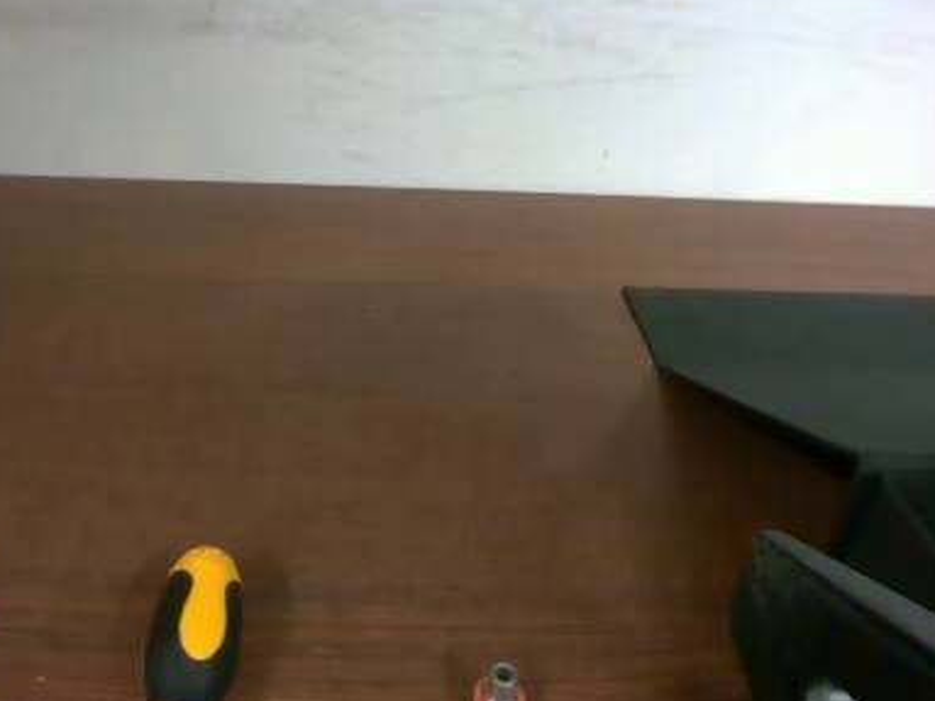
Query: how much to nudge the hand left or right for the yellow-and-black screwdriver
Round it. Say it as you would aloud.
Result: Left five centimetres.
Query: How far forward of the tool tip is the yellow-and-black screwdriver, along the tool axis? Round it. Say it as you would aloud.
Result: Eleven centimetres.
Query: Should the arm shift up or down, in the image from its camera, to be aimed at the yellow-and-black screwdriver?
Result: Down.
